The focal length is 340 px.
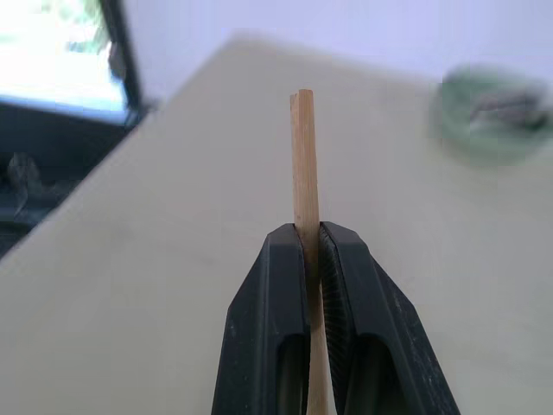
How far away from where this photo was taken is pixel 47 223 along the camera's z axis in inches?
11.55

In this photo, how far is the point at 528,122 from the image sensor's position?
39.0 cm

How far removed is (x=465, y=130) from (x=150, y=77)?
74.5cm

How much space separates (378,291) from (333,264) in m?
0.012

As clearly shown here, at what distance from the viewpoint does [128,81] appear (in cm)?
88.4

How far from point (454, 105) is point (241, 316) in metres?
0.440

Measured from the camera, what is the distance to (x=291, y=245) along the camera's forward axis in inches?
3.09

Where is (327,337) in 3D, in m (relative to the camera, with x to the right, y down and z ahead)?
(0.011, 0.029, 0.076)

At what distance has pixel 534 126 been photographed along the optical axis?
1.265ft

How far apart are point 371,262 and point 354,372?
22 millimetres

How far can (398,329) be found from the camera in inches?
2.40

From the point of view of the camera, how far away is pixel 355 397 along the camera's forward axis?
0.064 metres

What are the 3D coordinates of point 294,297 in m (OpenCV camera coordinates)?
(0.003, 0.017, 0.064)

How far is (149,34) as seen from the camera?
2.538 ft

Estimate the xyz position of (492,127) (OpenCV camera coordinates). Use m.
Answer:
(0.252, -0.094, 0.395)

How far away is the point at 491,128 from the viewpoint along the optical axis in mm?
394
